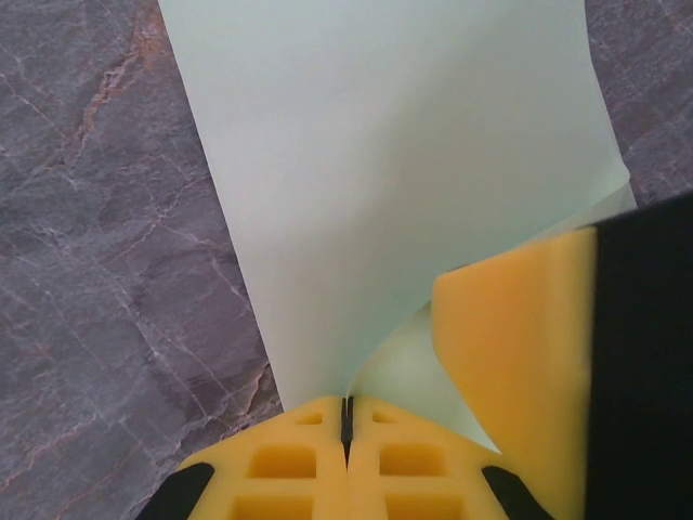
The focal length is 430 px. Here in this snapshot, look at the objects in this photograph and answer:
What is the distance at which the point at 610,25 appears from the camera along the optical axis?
10.3 cm

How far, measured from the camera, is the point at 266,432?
0.242ft

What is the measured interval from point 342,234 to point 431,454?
1.90 inches

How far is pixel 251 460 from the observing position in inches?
2.61

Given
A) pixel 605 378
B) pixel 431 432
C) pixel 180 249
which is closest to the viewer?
pixel 605 378

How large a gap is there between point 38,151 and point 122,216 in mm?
23

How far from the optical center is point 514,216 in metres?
0.099

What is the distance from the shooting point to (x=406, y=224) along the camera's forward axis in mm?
97

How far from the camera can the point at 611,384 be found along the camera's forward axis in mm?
44

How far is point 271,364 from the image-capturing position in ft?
0.310

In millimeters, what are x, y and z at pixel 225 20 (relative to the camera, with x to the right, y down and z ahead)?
(-26, -54, 95)

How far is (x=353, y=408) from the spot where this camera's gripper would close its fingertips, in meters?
0.012

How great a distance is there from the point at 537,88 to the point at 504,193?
27mm

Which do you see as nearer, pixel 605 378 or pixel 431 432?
pixel 605 378

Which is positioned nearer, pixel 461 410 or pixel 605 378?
pixel 605 378

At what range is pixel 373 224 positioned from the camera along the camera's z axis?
3.81 inches

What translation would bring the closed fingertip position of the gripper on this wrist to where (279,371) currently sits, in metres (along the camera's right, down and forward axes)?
(-0.015, -0.010, 0.001)

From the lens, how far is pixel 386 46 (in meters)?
0.098

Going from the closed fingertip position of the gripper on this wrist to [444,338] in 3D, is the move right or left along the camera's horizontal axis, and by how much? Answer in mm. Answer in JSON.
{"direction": "right", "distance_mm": 18}

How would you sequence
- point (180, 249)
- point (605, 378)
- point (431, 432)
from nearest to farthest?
point (605, 378) → point (431, 432) → point (180, 249)

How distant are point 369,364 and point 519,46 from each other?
0.083 m

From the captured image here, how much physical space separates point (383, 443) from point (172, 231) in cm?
6.2

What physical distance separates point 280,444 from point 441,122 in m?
0.076

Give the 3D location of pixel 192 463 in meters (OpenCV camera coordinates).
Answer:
(-0.023, 0.031, 0.064)

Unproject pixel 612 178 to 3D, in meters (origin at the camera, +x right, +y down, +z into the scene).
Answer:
(0.065, -0.020, 0.102)

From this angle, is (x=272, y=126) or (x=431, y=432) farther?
(x=272, y=126)
